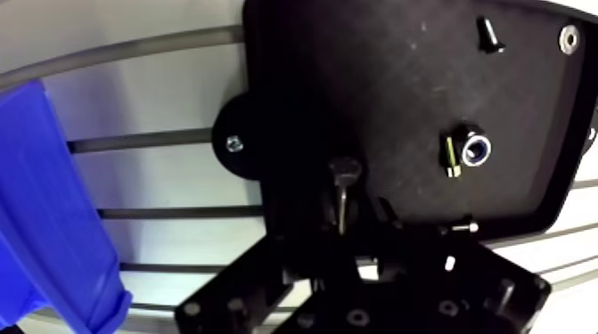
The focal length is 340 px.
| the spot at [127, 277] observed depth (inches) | 8.9 |
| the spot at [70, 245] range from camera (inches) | 6.2 |
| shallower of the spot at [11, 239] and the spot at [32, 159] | spot at [11, 239] |
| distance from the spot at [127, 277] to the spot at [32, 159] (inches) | 5.0 |
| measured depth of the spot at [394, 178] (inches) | 7.2 |
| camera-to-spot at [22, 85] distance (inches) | 5.3 |
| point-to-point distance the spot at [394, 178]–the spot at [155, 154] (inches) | 5.2 |
